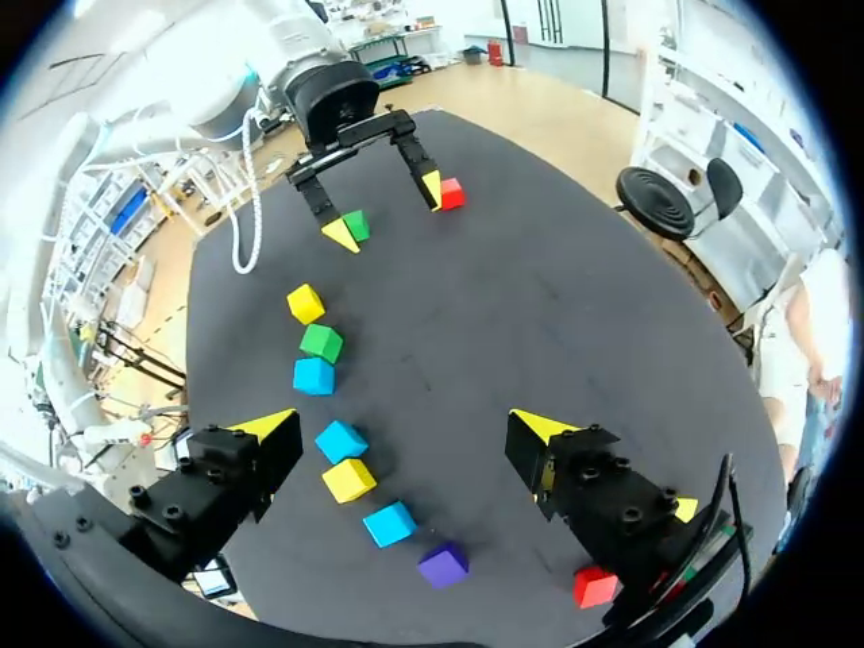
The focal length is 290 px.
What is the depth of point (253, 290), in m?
0.39
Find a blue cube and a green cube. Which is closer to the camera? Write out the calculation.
Blue cube: pixel (392, 525), depth ≈ 17.9 cm
Green cube: pixel (321, 343), depth ≈ 27.7 cm
Compare the depths: 17.9 < 27.7
Closer to the camera: blue cube
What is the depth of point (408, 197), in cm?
40.4
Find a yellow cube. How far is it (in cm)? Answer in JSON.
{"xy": [304, 303], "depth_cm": 30.9}
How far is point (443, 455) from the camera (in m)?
0.23
